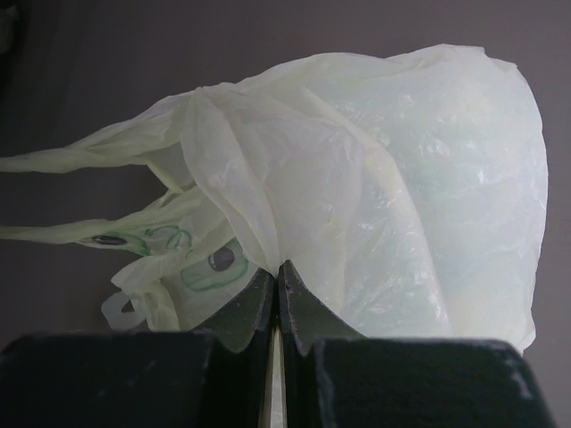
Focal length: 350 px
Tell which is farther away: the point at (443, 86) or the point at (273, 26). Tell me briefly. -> The point at (273, 26).
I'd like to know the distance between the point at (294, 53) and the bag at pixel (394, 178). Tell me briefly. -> The distance is about 15.8 cm.
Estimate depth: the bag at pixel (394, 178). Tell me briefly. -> Somewhere near 27.1 cm.
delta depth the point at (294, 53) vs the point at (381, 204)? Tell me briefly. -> 6.6 cm farther.
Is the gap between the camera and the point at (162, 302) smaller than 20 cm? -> nope
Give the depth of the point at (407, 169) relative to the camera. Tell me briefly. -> The point at (407, 169) sits about 28.0 cm away.
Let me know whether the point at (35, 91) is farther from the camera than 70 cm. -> nope
